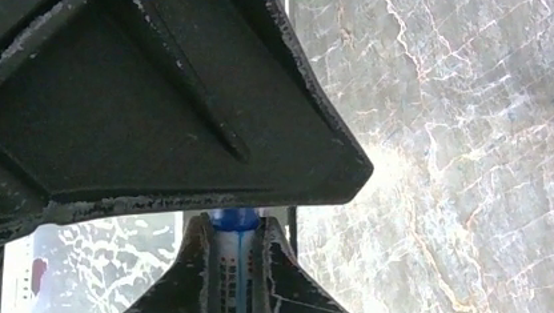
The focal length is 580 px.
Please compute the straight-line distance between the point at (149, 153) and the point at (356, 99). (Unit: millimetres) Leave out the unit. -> 224
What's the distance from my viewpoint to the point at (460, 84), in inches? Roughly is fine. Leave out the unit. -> 11
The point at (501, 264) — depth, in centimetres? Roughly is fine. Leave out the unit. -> 25
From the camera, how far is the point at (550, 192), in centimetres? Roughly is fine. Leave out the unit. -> 24
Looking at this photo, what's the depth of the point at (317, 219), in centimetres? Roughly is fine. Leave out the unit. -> 33
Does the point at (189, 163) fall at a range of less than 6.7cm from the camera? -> No
